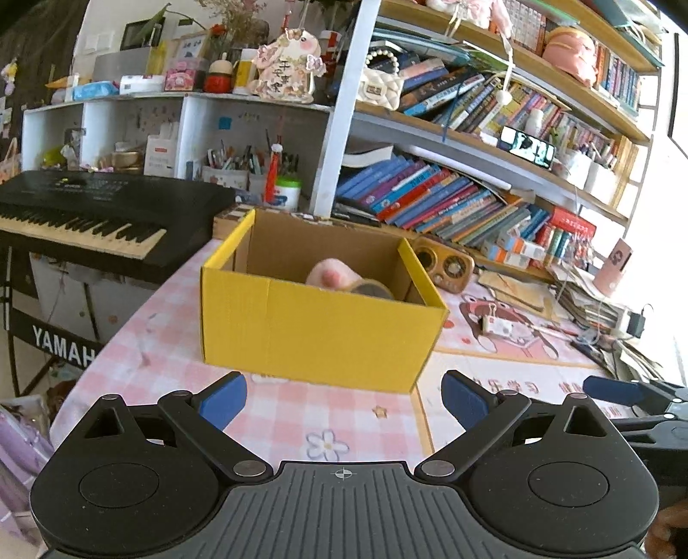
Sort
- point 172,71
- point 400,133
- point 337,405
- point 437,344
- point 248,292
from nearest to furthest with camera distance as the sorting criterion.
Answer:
point 248,292
point 337,405
point 437,344
point 172,71
point 400,133

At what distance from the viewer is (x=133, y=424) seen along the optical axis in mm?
67

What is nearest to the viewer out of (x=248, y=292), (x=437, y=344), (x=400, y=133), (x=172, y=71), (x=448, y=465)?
(x=448, y=465)

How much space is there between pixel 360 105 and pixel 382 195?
24.2cm

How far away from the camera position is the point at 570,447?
5.5 cm

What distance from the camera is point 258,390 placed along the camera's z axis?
0.31 m

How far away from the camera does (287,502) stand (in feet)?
0.17

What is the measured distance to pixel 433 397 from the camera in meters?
0.36

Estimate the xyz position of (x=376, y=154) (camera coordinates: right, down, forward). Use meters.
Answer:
(0.072, -0.338, 0.705)

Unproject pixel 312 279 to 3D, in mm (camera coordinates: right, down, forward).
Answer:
(-44, -24, 435)

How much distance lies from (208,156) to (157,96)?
245 mm

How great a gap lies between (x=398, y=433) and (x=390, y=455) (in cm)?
3.1

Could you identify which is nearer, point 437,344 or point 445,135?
point 437,344

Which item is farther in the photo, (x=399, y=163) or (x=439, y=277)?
(x=399, y=163)

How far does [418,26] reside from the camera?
58.2 centimetres

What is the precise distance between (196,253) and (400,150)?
1.807 ft

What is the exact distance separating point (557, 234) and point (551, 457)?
105.8 centimetres

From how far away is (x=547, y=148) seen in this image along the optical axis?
642mm

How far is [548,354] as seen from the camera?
0.51m

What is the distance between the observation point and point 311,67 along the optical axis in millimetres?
558

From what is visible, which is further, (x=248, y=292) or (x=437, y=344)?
(x=437, y=344)

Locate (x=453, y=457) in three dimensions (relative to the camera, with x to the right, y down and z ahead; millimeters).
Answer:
(24, 36, 63)

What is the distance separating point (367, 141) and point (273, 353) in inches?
30.79
